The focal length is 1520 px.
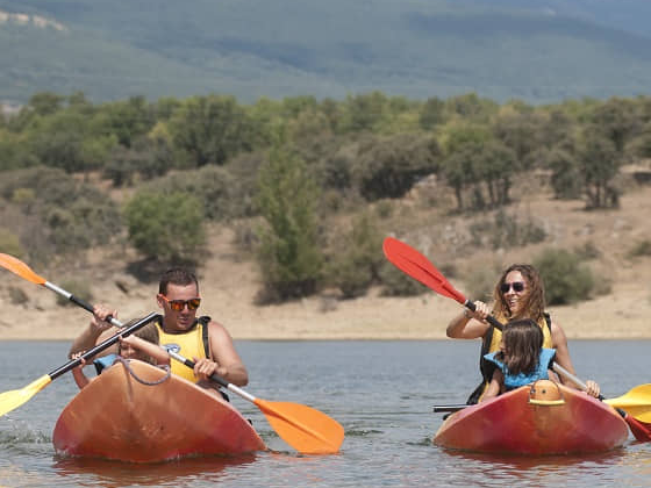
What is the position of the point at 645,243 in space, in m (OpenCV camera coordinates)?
(10.77, -0.02, 51.56)

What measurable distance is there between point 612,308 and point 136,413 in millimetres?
33909

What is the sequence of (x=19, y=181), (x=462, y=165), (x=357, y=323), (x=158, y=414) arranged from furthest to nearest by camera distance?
(x=19, y=181), (x=462, y=165), (x=357, y=323), (x=158, y=414)

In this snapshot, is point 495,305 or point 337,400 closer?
point 495,305

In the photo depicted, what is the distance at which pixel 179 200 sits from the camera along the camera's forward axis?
57198 mm

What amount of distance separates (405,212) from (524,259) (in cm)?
1054

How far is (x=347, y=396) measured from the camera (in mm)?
23856

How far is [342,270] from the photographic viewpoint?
5150 centimetres

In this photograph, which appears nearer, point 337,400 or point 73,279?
point 337,400

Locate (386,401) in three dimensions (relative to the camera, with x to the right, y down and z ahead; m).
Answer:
(0.91, 2.35, 22.73)

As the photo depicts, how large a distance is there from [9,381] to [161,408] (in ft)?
51.7

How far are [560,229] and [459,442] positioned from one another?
41.3 metres

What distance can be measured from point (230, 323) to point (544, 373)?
3756 cm

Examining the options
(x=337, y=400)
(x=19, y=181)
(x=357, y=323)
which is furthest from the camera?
(x=19, y=181)

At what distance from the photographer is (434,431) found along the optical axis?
1766 centimetres

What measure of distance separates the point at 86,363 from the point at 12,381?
15.4 meters

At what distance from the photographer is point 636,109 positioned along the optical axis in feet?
249

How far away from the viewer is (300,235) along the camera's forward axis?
5218 cm

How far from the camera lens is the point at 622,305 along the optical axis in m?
45.6

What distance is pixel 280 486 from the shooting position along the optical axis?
12.6 metres

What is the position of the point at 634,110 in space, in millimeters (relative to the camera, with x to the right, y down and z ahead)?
(15133, -6528, 75149)

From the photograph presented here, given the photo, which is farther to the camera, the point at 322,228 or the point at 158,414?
the point at 322,228

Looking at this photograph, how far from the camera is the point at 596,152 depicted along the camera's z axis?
57960 mm
